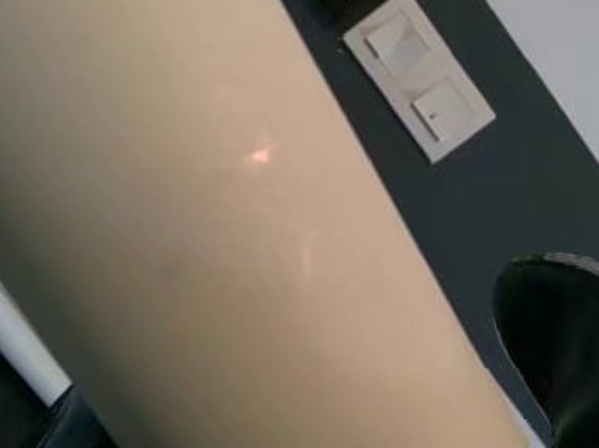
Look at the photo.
In this picture, how far from the camera is pixel [377, 16]? (Unit: centimetres)
64.5 cm

In this picture, how far from the camera is pixel [68, 282]? (Unit: centimetres)
6.1 cm

In this picture, how far from the camera is pixel [12, 85]? (Unit: centimetres)
5.8 cm

In this picture, how far from the camera is pixel [396, 122]? (Unit: centimetres)
65.6 cm

In this picture, how far from the camera is pixel [535, 324]? (Unit: centimetres)
8.7 cm

In this picture, how far from the camera is pixel [455, 399]? (Unit: centimetres)
6.1 cm

